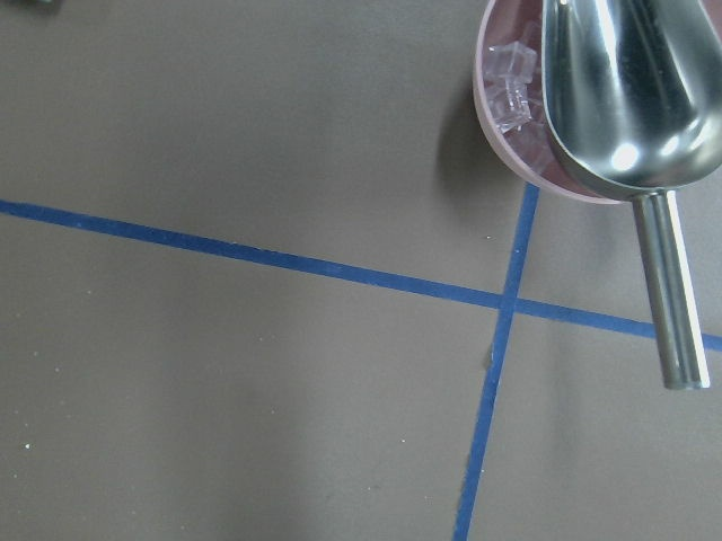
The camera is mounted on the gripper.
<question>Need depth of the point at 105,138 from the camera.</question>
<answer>The point at 105,138 lies at roughly 13.4 inches from the camera.</answer>
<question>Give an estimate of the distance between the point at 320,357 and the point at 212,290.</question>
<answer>Going straight from the point at 320,357 to the point at 212,290 covers 3.3 inches.</answer>
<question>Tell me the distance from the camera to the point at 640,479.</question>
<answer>In this image, the depth of the point at 640,479 is roughly 14.1 inches.</answer>
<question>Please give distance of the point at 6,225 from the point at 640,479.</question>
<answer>The point at 6,225 and the point at 640,479 are 18.1 inches apart.</answer>
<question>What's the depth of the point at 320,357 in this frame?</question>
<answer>Measured from the camera, the point at 320,357 is 13.7 inches away.</answer>
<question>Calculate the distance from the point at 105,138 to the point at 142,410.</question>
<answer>Between the point at 105,138 and the point at 142,410, the distance is 7.1 inches.</answer>
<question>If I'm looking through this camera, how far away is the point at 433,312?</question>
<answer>The camera depth at the point at 433,312 is 13.8 inches.</answer>
